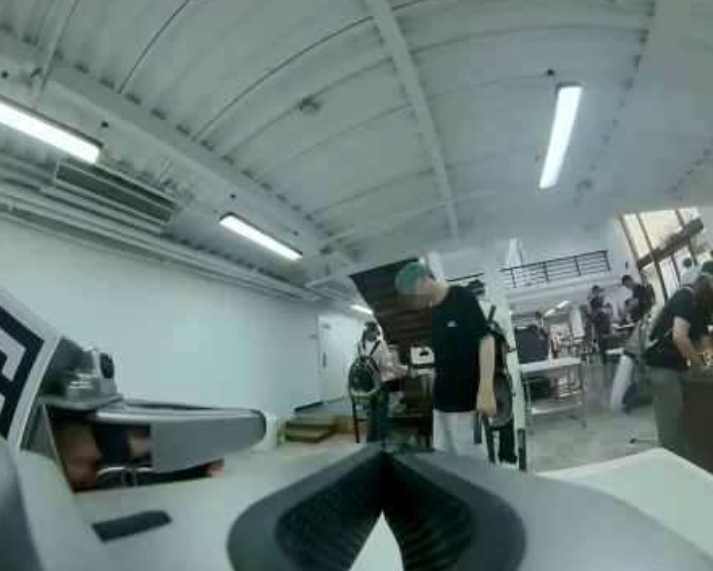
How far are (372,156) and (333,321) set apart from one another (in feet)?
12.747

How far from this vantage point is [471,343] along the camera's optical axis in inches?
40.02

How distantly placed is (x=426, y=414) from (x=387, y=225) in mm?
2449

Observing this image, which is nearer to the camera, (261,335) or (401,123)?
(401,123)

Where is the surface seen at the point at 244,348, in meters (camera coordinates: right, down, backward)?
(-1.686, 0.907, -3.442)

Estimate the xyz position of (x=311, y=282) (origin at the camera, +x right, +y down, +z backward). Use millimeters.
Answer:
(-750, -60, -4049)

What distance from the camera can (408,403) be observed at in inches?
117.51

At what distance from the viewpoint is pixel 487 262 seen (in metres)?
2.921

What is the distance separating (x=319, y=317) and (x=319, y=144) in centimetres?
361.3

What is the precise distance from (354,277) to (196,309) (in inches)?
99.95

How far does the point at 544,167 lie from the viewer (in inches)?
66.24

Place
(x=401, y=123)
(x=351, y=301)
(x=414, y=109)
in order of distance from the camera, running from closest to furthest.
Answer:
1. (x=414, y=109)
2. (x=401, y=123)
3. (x=351, y=301)

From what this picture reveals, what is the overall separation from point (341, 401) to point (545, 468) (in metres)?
4.120

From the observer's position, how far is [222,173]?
189.8cm

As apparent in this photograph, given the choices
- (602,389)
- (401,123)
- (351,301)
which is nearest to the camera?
(401,123)

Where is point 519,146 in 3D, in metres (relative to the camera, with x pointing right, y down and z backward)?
(1.477, -1.357, -1.876)

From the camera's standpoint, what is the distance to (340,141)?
1.918 m

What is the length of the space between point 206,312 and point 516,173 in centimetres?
411.6

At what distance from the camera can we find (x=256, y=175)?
2165 millimetres

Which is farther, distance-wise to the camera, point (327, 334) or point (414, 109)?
point (327, 334)

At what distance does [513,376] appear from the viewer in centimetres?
236.9

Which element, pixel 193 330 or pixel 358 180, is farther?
pixel 193 330

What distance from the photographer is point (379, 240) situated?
139.09 inches
